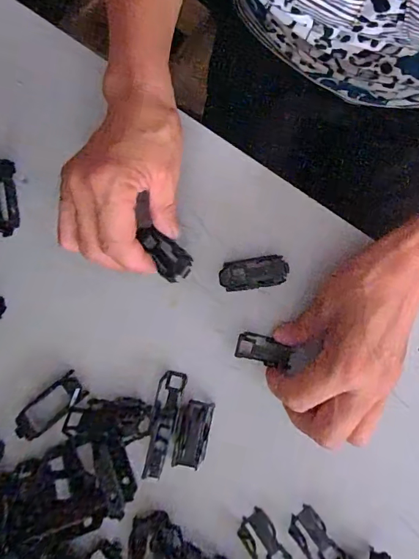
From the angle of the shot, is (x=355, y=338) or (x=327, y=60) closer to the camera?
(x=355, y=338)

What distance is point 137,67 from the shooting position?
29.6 cm

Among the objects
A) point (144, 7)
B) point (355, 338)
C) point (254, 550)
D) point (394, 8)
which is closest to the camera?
point (394, 8)

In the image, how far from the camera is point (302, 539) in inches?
13.47

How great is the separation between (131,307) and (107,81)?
17.4 centimetres

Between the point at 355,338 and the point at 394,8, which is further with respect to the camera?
the point at 355,338

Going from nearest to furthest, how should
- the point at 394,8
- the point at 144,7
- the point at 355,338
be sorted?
the point at 394,8 < the point at 355,338 < the point at 144,7

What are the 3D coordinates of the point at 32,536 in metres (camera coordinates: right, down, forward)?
(-0.110, 0.158, 0.369)

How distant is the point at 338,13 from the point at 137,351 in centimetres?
28.2

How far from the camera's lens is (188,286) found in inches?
13.76

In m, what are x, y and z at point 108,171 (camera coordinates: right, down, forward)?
(-0.059, -0.069, 0.268)

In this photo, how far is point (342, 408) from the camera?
27.7 centimetres

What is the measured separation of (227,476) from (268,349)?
0.089m

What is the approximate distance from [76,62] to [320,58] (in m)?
0.237

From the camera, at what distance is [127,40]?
0.305m

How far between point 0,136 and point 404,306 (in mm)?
346

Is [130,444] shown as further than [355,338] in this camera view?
Yes

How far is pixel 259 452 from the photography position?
345 millimetres

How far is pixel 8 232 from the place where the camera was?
37.4cm

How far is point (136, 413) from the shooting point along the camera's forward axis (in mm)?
356

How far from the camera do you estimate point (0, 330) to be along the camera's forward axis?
1.254ft

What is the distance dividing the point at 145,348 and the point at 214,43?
32.2 centimetres

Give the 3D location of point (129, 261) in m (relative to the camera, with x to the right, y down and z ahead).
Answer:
(-0.048, -0.017, 0.300)
